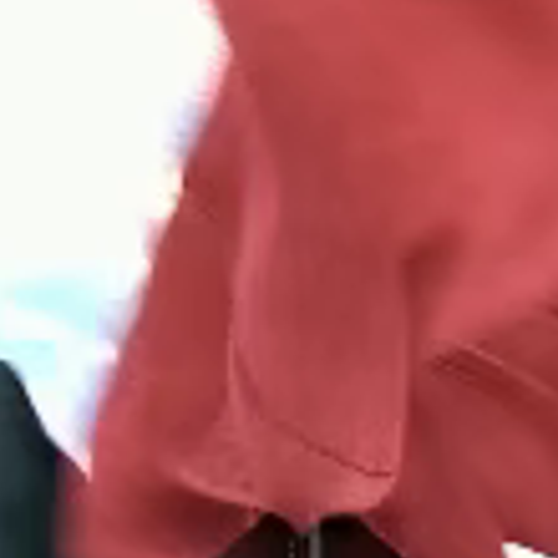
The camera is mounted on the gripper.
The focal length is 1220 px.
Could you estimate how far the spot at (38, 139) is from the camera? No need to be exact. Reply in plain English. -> Seen from the camera, the spot at (38, 139) lies at a depth of 9 in.
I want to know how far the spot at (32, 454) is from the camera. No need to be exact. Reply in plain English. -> The spot at (32, 454) sits 10 in from the camera.
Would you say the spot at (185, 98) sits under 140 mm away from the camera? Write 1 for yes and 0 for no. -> 0
